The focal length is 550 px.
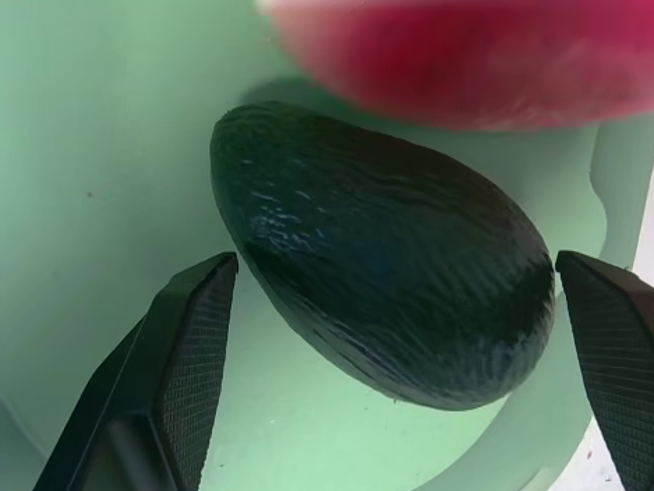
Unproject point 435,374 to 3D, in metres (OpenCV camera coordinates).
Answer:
(0.023, 0.027, 0.114)

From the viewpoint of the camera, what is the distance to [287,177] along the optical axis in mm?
118

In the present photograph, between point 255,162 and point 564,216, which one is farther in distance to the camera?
point 564,216

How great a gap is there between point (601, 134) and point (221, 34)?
11.6 centimetres

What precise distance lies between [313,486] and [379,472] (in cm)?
2.2

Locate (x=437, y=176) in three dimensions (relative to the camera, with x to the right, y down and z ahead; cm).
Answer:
(2.4, -1.5, 11.9)

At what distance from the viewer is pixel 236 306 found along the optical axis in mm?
162

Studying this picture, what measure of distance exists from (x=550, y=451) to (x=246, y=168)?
135 mm

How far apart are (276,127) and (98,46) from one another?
60 millimetres

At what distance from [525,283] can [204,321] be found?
0.219 feet

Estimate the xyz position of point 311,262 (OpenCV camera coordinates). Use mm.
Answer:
(-3, 4, 114)

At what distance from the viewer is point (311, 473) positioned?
6.80 inches

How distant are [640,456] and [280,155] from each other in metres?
0.088

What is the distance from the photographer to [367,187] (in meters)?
0.115

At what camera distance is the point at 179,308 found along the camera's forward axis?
0.100 m

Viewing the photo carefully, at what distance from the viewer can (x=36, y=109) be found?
0.484 feet

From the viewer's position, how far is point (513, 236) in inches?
4.64

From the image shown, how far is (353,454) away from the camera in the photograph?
0.173 meters

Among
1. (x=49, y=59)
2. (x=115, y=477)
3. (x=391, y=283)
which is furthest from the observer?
(x=49, y=59)

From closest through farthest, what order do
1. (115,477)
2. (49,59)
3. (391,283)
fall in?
(115,477) → (391,283) → (49,59)

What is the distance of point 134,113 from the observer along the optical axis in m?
0.150

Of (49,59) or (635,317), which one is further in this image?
(49,59)

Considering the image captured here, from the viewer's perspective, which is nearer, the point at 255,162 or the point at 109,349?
the point at 255,162
